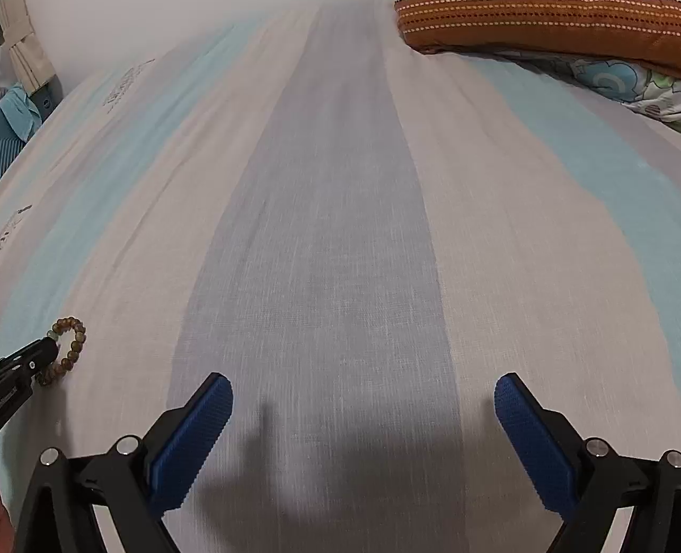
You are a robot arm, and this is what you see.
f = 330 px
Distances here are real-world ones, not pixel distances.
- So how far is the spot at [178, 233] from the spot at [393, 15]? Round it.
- 71 centimetres
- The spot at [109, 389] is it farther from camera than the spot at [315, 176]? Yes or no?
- no
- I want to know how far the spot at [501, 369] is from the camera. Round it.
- 14 centimetres
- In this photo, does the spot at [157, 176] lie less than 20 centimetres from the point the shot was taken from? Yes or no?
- no
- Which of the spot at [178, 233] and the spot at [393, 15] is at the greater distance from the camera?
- the spot at [393, 15]
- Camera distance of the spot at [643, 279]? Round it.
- 15 centimetres
